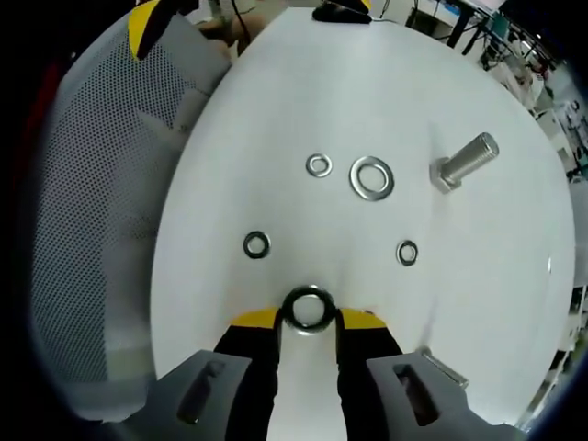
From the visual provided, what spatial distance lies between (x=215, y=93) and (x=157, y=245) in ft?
0.544

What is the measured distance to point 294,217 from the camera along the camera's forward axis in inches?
5.31

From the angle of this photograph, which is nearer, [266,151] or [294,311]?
[294,311]

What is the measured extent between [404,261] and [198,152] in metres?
0.191

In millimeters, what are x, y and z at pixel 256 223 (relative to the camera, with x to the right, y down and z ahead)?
(-31, -1, 135)

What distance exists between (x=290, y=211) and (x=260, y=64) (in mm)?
186

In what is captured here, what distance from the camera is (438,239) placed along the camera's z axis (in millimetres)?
129

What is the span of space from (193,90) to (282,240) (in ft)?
0.693

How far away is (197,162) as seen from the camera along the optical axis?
146 mm

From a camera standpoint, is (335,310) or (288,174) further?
(288,174)

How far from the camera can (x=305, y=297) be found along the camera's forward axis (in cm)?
12.5

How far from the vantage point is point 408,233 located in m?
0.130

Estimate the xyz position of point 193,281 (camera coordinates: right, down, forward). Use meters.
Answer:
(-0.082, 0.043, 0.129)

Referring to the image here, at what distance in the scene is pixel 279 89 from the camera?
0.158 metres

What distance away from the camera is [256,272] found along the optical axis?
0.129 meters

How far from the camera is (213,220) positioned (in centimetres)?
13.6
